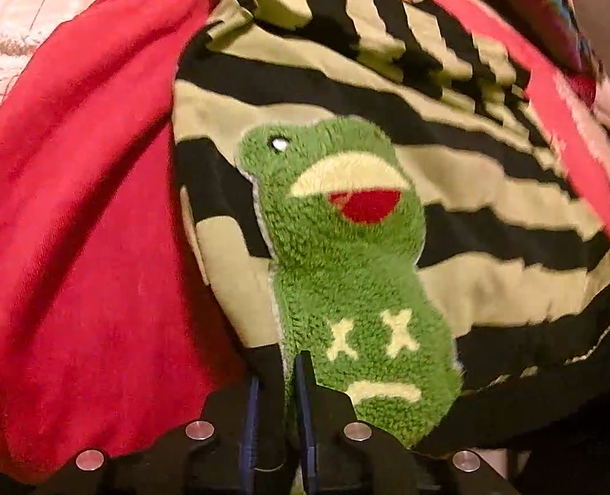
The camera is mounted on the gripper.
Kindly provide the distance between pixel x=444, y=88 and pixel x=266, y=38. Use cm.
17.3
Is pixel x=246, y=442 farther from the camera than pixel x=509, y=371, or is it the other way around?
pixel x=509, y=371
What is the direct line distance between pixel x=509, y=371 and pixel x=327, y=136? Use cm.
17.4
